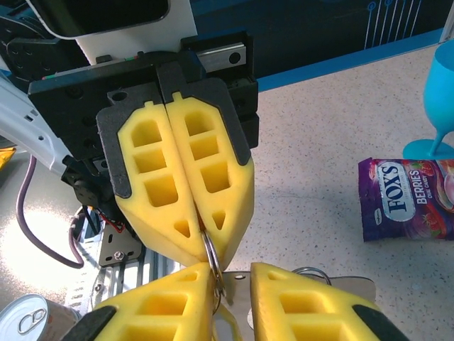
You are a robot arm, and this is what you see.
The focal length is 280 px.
**If the robot was trying to centre the blue cup, did its aim overshoot to the left?**
Yes.

**As the camera sees it, are both 'the gripper isn't right of the blue cup' and 'the blue cup isn't left of the gripper' true?**
Yes.

